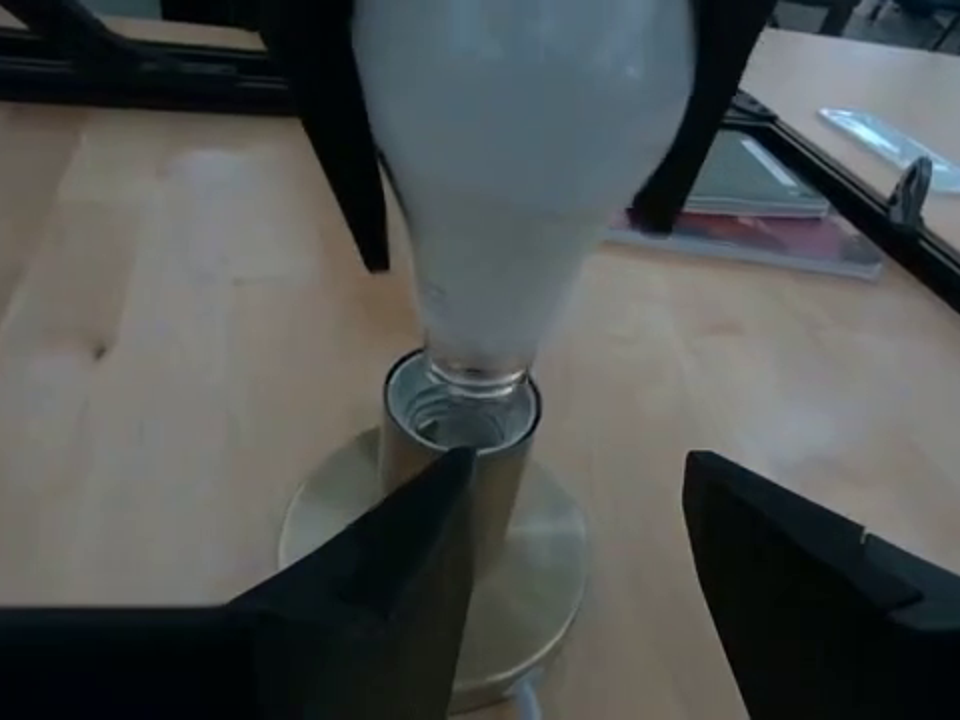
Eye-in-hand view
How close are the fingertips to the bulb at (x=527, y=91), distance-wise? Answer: 2.4 inches
